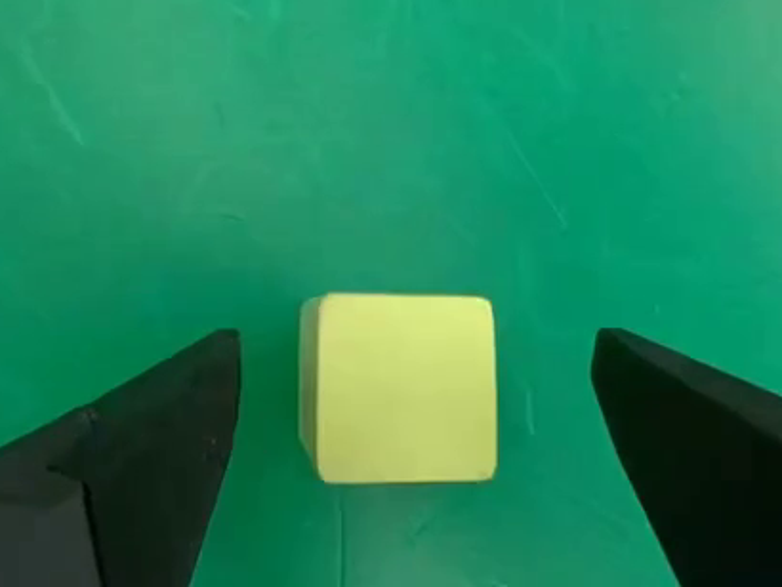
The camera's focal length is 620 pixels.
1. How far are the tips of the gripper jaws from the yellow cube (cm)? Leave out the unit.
1.4
